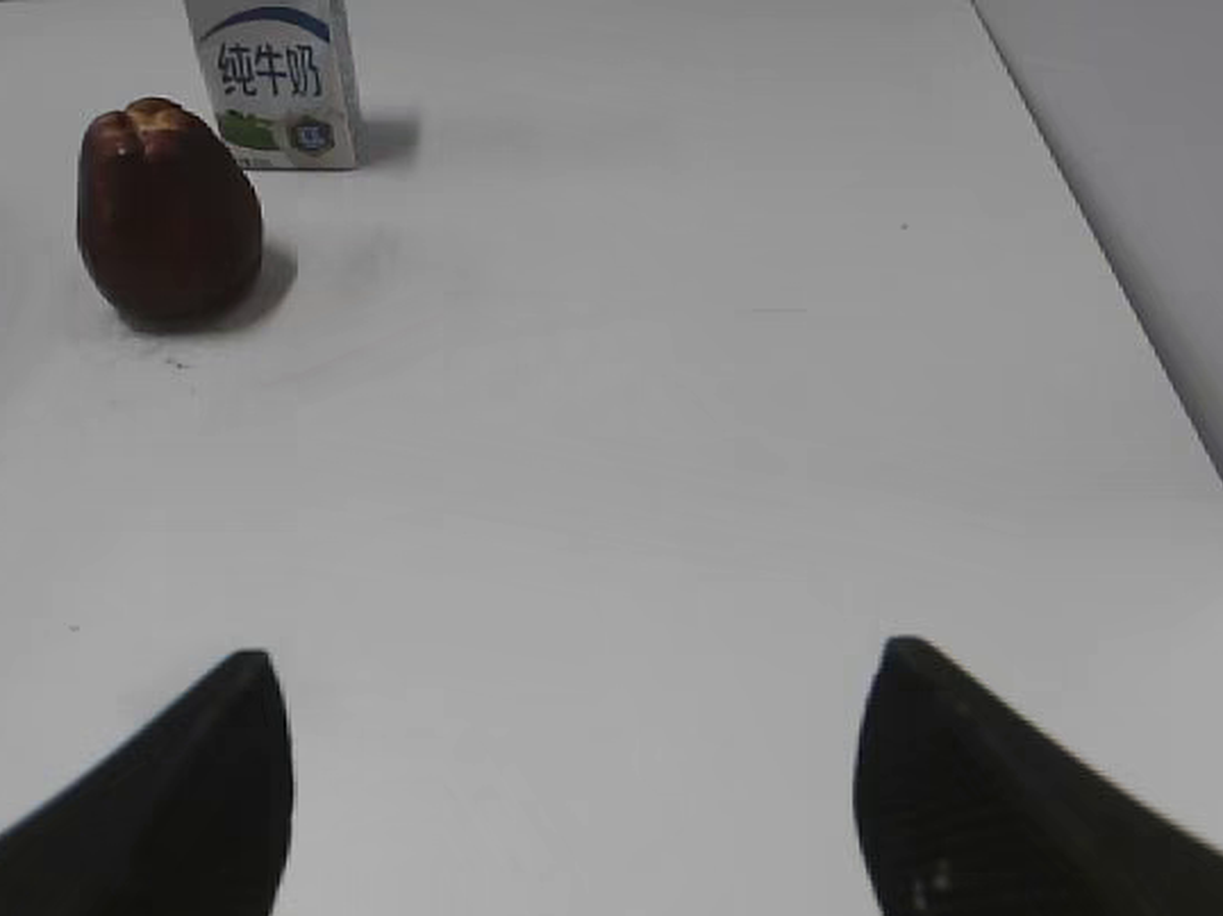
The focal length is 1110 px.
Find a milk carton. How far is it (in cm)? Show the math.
Position in the image: (278, 67)
Edge pixels: (208, 84), (355, 84)
Size in the image = 355 - 208 = 147 px
Real size ≈ 6.1 cm
Depth = focal length * real size / size in the image = 1110 * 6.1 / 147 = 46.1 cm
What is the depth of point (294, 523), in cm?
37.0
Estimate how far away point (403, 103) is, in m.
0.519
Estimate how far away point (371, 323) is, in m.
0.427
